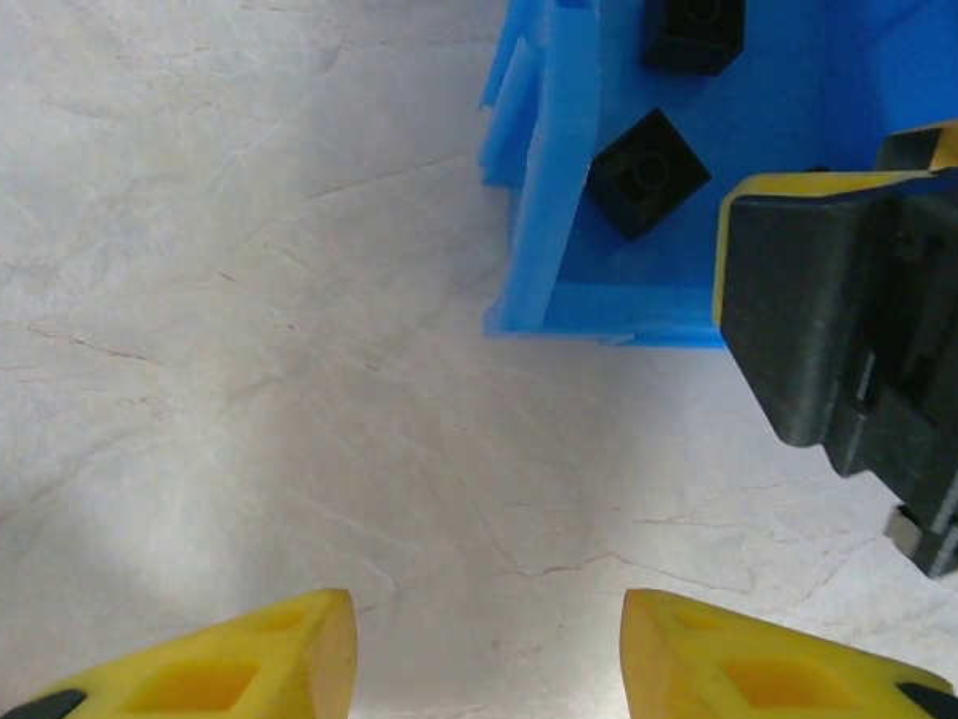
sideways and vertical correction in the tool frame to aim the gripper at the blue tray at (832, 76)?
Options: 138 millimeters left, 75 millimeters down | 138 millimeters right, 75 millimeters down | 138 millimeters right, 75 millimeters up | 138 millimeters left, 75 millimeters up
138 millimeters right, 75 millimeters up
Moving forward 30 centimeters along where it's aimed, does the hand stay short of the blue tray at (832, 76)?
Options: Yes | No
No
